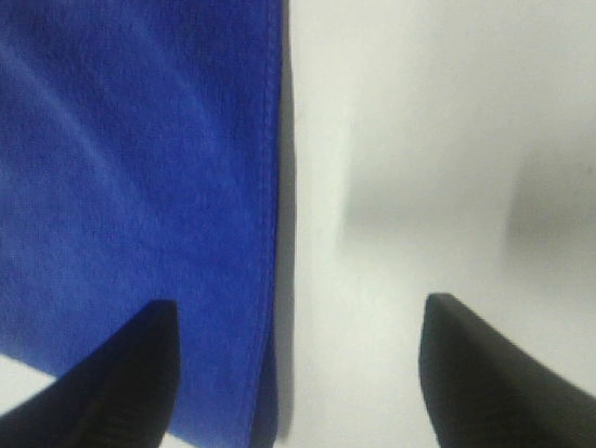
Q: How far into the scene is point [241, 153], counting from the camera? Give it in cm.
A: 18.1
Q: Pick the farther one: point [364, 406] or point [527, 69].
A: point [364, 406]
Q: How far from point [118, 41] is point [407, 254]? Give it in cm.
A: 12.1
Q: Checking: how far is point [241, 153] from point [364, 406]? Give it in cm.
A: 9.6
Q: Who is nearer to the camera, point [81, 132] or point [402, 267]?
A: point [402, 267]
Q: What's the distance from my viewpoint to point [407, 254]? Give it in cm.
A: 16.7
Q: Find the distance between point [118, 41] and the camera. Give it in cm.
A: 18.5
